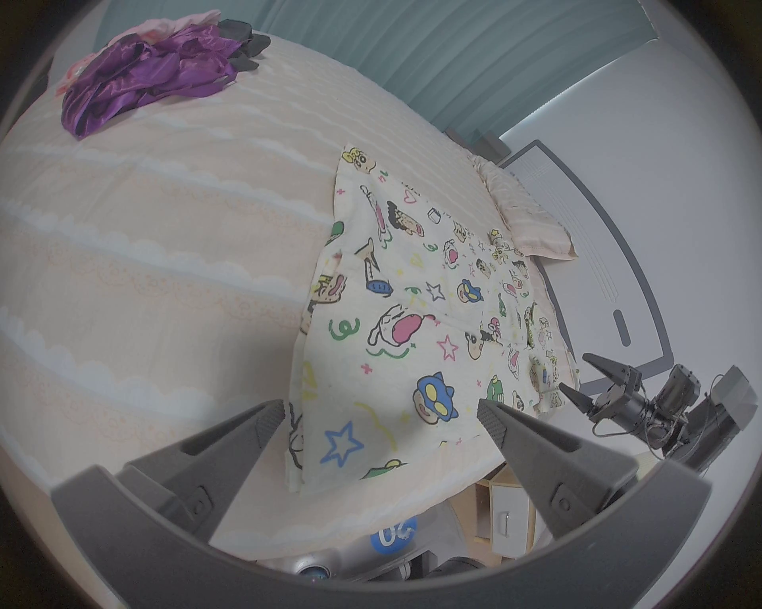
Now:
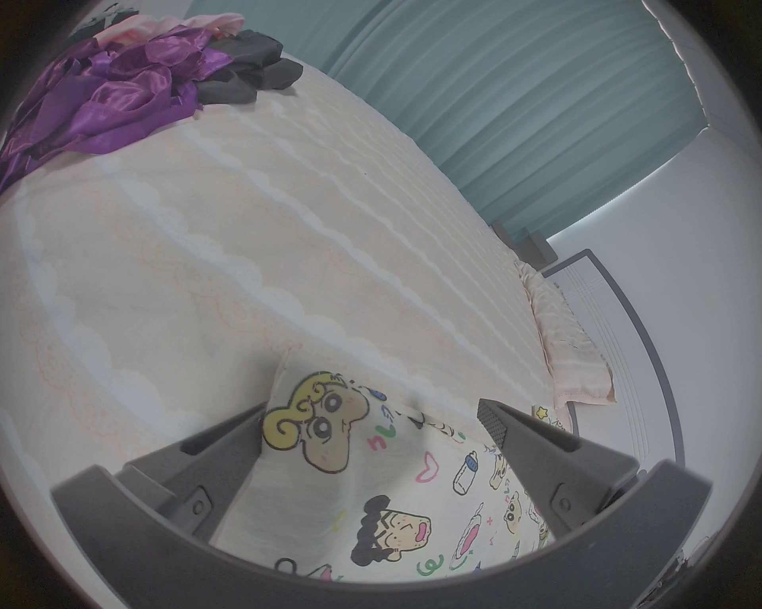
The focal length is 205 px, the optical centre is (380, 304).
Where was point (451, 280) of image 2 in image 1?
[405, 151]
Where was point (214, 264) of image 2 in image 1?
[303, 131]
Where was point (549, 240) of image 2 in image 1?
[501, 138]
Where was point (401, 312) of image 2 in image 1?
[379, 155]
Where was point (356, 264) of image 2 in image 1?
[353, 137]
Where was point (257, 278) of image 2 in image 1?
[320, 136]
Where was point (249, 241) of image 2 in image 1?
[310, 126]
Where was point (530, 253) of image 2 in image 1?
[485, 152]
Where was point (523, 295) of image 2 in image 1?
[476, 178]
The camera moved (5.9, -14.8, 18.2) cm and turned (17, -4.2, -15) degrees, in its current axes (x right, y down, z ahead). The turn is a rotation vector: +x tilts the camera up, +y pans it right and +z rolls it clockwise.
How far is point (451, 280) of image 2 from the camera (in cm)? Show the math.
Same point in image 1: (405, 151)
Lens distortion: too large to triangulate
Estimated depth ≈ 27.3 cm
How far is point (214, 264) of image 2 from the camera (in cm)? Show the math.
Same point in image 1: (303, 131)
Lens distortion: too large to triangulate
Estimated depth ≈ 8.9 cm
